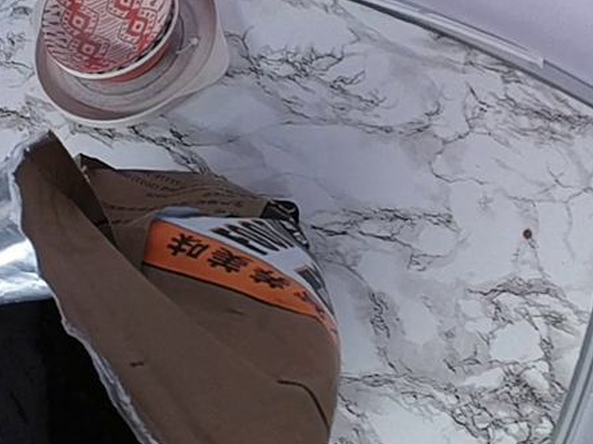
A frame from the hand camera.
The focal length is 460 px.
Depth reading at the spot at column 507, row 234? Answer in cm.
Looks like 39.6 centimetres.
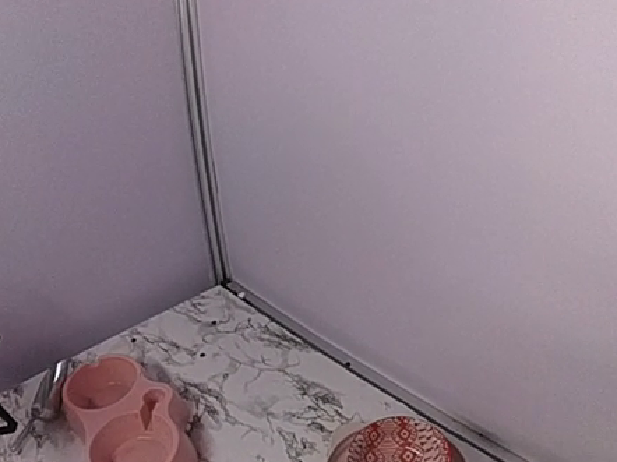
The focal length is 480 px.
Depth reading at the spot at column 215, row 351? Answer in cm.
Looks like 81.9 centimetres.
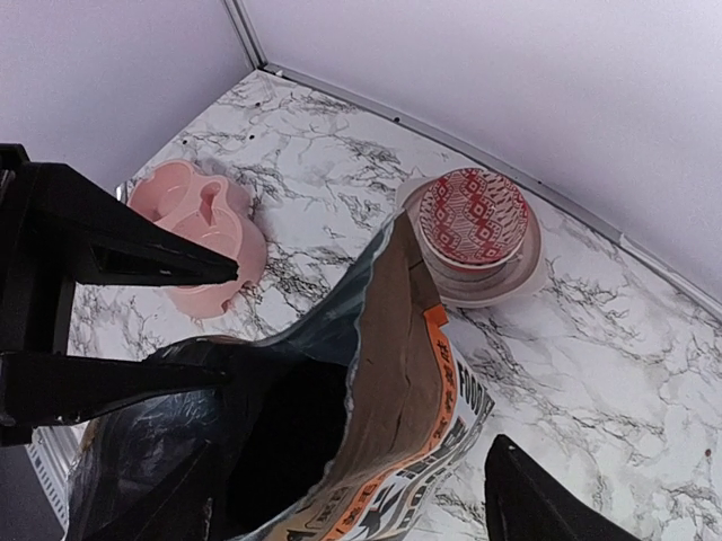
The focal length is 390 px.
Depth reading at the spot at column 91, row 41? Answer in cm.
Looks like 50.0 centimetres.
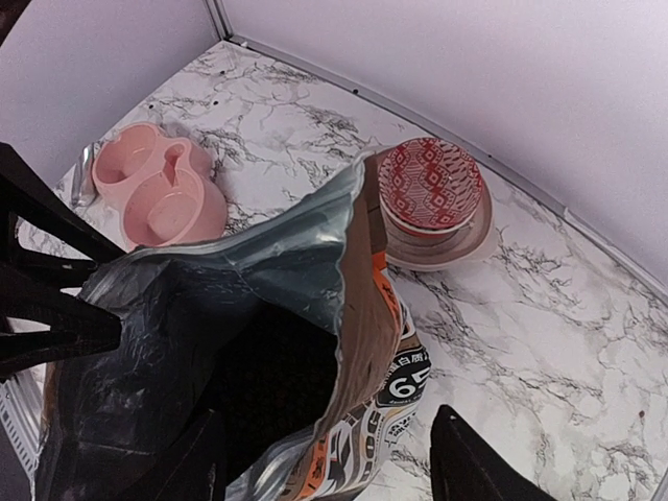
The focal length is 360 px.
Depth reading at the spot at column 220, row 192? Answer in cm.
Looks like 49.7 centimetres.
